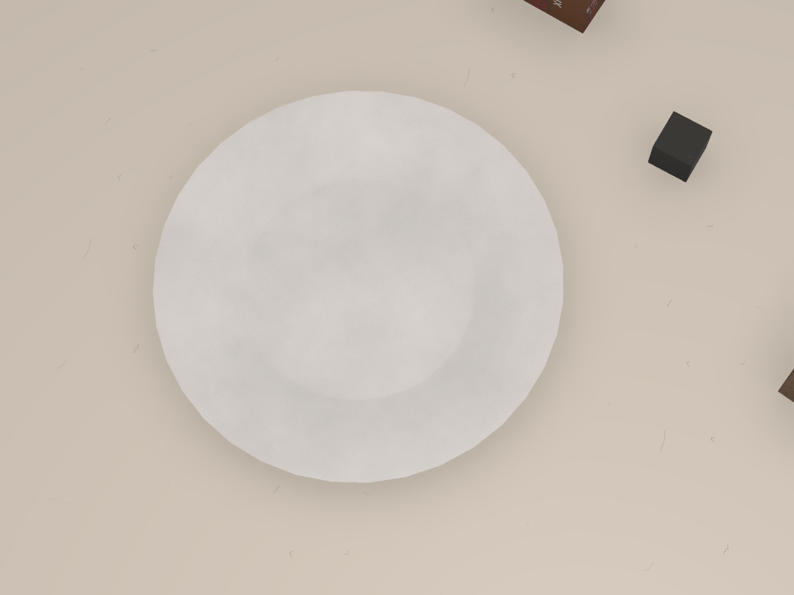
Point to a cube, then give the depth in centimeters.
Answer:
(680, 146), 88.5 centimeters

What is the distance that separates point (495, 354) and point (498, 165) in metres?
0.11

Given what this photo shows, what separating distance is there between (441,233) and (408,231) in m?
0.02

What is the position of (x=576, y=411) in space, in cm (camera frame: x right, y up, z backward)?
(9.7, -6.2, -86.8)

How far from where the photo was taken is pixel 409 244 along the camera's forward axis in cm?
89.5

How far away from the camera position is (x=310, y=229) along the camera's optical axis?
0.90m

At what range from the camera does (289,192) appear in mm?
904

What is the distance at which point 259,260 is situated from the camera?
2.935 feet

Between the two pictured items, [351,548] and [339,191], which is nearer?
[351,548]

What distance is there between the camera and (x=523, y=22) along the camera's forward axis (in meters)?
0.94

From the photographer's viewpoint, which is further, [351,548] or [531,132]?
[531,132]

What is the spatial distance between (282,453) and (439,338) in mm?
106

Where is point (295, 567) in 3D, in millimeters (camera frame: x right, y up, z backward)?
(-53, -142, -849)

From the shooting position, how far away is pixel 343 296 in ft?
2.91

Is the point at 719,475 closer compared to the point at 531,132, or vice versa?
the point at 719,475

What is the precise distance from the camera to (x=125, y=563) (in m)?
0.85

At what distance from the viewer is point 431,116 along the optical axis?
35.55 inches

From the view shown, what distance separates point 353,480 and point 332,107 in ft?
0.70
